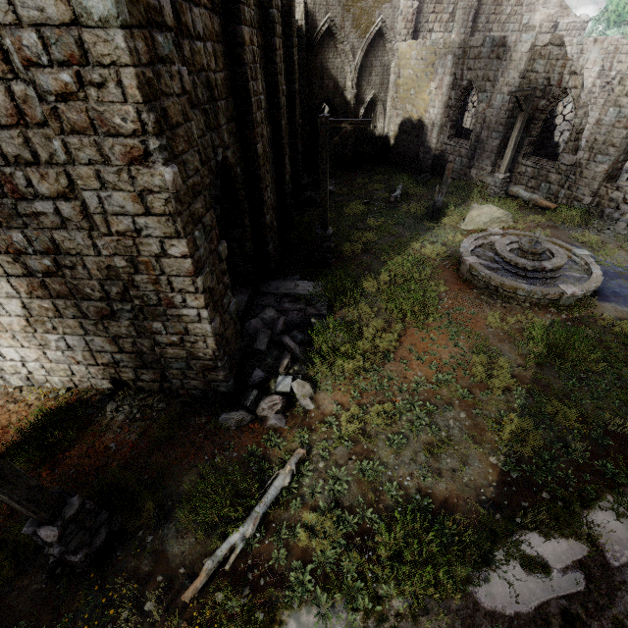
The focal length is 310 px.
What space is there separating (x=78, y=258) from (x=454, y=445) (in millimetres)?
7663

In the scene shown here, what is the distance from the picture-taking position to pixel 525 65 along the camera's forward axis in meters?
14.9

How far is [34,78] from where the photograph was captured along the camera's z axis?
3510mm

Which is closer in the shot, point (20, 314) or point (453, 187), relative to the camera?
point (20, 314)

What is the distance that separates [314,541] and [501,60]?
21954 mm

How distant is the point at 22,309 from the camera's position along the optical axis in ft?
20.5

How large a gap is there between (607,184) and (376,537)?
17287 millimetres

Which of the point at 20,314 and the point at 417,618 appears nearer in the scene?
the point at 417,618

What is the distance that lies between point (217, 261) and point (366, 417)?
14.2ft

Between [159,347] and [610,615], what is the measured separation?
8.04 metres

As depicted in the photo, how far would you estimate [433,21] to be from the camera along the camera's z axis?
2156 centimetres

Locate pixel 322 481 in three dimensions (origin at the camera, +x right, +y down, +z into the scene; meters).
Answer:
(0.15, 3.06, 5.73)

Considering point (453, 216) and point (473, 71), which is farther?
point (473, 71)

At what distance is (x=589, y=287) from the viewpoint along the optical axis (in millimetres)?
9016

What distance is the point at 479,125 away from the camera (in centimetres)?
1797

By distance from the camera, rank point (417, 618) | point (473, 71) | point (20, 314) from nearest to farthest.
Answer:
1. point (417, 618)
2. point (20, 314)
3. point (473, 71)

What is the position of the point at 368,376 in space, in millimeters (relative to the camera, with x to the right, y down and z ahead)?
(1297, 1484, 7480)

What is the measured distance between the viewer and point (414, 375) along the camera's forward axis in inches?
294

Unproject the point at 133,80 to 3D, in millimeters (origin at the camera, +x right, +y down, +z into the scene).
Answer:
(-1984, -2567, 3459)

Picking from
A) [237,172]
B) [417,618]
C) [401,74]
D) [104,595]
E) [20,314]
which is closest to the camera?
[417,618]

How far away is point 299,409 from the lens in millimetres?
6820

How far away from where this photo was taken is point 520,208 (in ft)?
49.7

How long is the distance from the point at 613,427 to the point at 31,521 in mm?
10108
